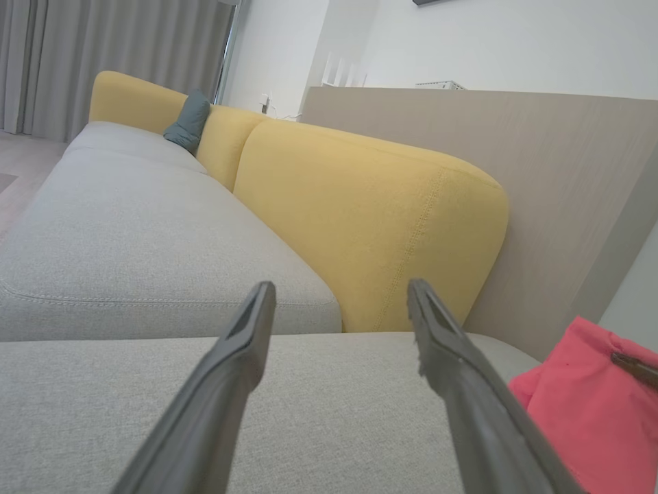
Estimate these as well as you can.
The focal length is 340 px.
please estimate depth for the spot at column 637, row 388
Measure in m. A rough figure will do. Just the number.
0.32
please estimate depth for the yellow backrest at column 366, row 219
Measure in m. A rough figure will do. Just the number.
0.72
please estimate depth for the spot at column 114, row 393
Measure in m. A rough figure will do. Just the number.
0.25
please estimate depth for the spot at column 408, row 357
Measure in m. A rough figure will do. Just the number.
0.45
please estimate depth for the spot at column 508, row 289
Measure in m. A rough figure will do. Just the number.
0.76
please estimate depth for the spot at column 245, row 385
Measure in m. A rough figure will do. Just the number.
0.08
